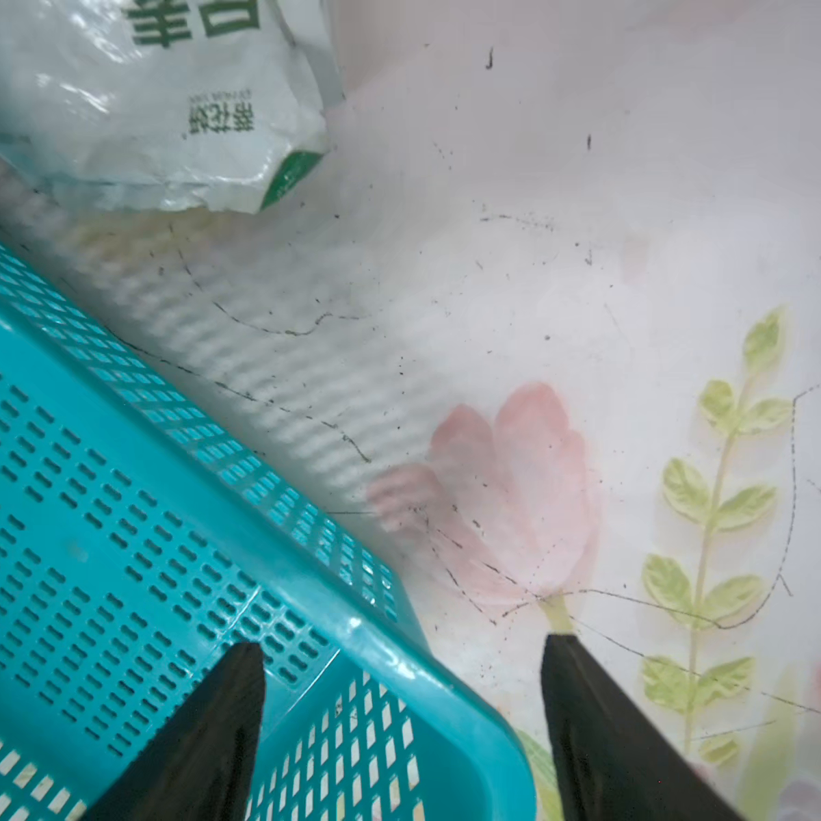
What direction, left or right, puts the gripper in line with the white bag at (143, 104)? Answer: Left
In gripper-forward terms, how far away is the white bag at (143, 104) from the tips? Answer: 4.2 in
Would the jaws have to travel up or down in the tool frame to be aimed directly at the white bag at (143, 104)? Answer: Up
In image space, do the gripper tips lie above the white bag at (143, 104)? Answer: No
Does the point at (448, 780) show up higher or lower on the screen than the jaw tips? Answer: Lower
